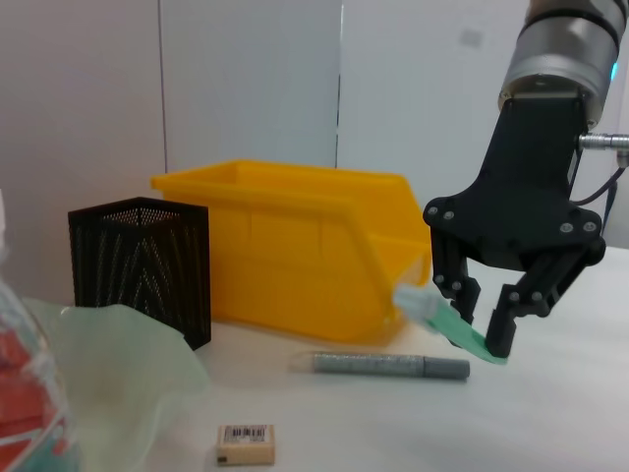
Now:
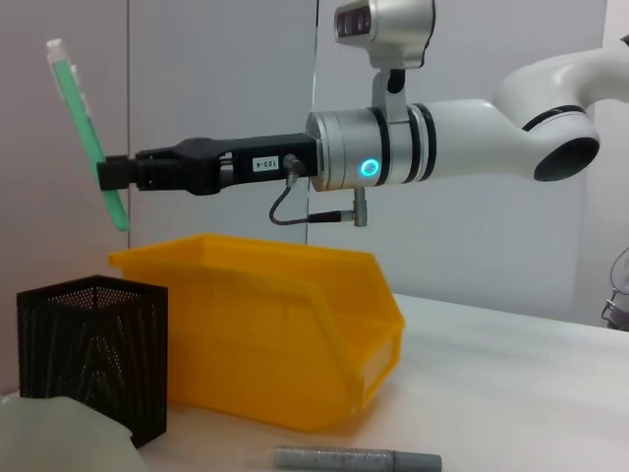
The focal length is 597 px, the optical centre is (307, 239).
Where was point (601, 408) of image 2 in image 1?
[628, 322]
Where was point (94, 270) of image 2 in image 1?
[137, 194]
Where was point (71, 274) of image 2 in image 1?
[113, 198]
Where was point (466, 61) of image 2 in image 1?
out of view
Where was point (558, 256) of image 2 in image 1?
[591, 179]
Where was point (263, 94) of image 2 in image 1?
[292, 18]
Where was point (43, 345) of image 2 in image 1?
[96, 259]
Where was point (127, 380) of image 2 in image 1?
[174, 291]
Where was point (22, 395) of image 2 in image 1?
[77, 305]
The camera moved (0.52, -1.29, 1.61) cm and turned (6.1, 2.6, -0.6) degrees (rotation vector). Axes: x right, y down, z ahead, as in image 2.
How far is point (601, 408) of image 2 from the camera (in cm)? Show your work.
Match in image 1: (628, 322)
Lens distortion: small
With the camera's turn undone = (628, 322) rotated by (-6.1, -2.6, 0.6) degrees = (599, 389)
Disparity in y = 389 - 408 = -19 px
Pixels from centre = 389 - 239 = 150 px
Depth = (focal length · move down - pixels from centre · move ahead) / disparity = (597 · (-1.29) - 150 · 1.61) / (-19) = (-770.13 - 241.5) / (-19) = -1011.63 / (-19) = 53.2 cm
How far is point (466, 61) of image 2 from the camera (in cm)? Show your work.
Match in image 1: out of view, so can't triangulate
Estimated depth ≈ 84.0 cm
